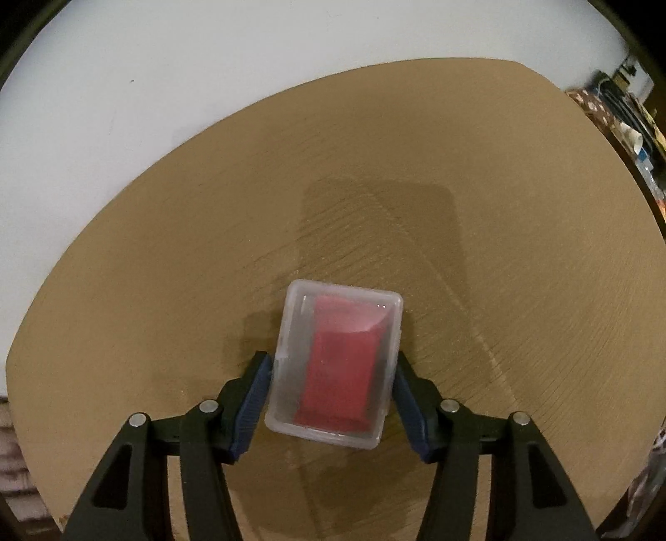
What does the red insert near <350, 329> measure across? About 2.9 cm
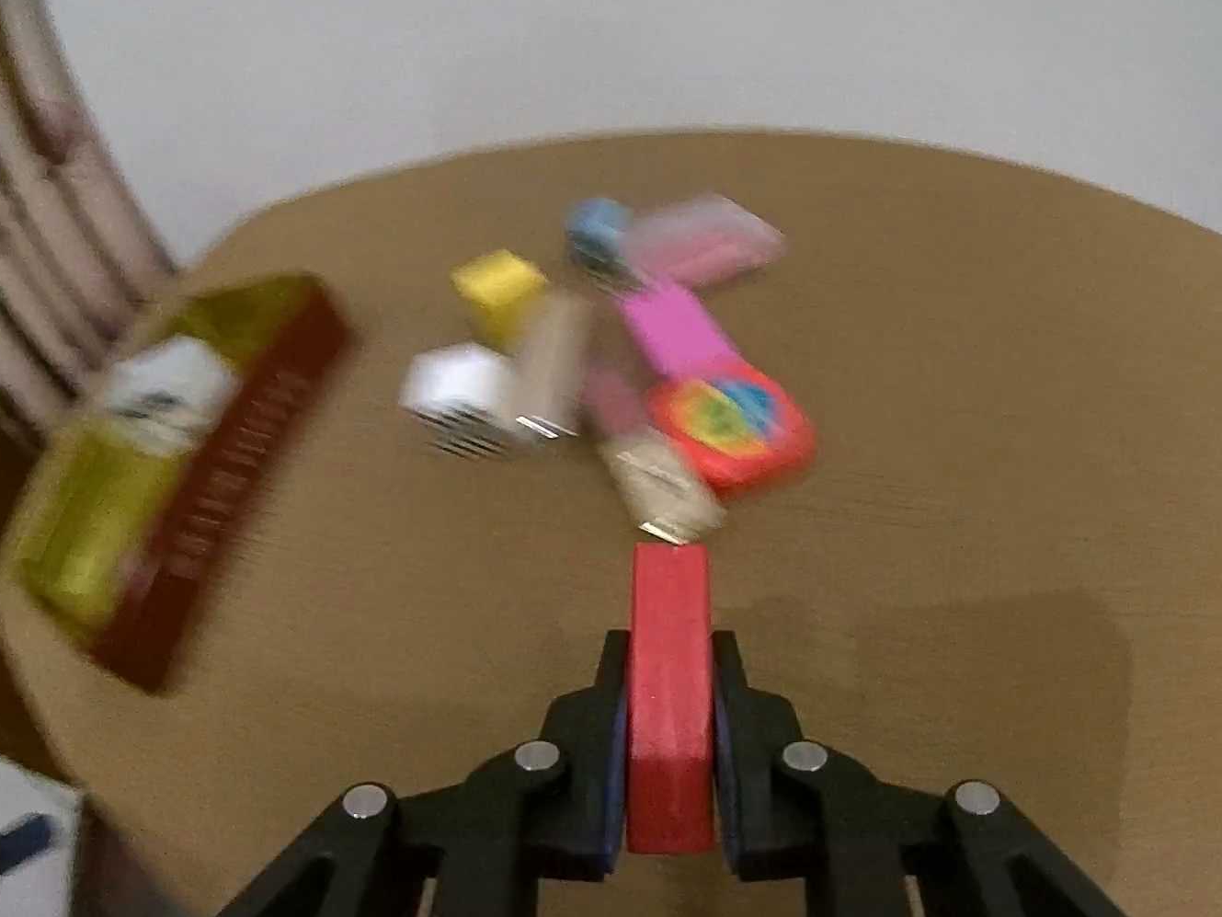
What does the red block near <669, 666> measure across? About 1.5 cm
